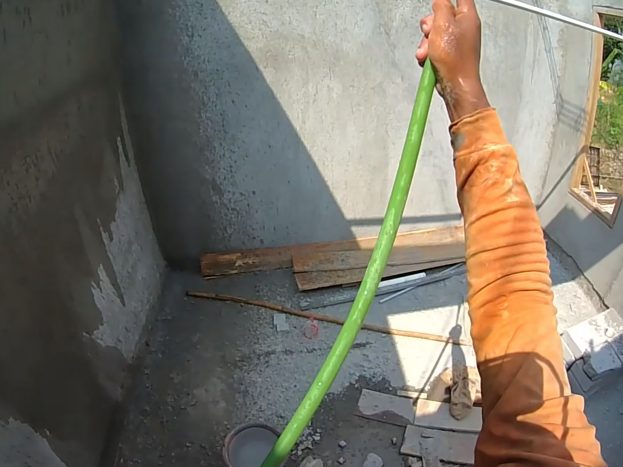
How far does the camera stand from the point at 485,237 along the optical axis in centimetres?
33.6

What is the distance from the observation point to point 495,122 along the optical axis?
0.327 metres

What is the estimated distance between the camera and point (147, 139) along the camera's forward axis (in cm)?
197.2

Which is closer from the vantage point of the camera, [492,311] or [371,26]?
[492,311]

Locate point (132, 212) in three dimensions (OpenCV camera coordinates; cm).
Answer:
(-107.6, -11.5, 191.1)

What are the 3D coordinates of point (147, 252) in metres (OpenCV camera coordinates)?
(-1.059, 0.133, 2.090)

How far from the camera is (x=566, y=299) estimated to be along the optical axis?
7.217ft

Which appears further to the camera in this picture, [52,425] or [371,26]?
[371,26]

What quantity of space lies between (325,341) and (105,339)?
1.250 metres

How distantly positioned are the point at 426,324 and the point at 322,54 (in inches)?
71.78

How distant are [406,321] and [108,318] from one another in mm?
1788

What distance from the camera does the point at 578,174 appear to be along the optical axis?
90.25 inches

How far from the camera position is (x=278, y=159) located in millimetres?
2220

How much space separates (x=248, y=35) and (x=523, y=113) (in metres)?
2.187

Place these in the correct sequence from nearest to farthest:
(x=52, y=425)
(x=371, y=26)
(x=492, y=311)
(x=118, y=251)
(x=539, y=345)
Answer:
(x=539, y=345)
(x=492, y=311)
(x=52, y=425)
(x=118, y=251)
(x=371, y=26)

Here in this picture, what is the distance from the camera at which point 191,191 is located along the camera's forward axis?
2217 millimetres

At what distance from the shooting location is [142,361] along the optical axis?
1.823 metres

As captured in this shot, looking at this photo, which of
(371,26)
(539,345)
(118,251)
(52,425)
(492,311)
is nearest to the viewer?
(539,345)

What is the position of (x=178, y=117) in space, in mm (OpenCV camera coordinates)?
(-817, -712, 1958)

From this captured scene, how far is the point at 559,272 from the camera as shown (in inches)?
99.24

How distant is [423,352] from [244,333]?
1124 mm

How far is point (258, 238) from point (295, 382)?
1103mm

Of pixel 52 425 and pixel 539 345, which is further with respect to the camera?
pixel 52 425
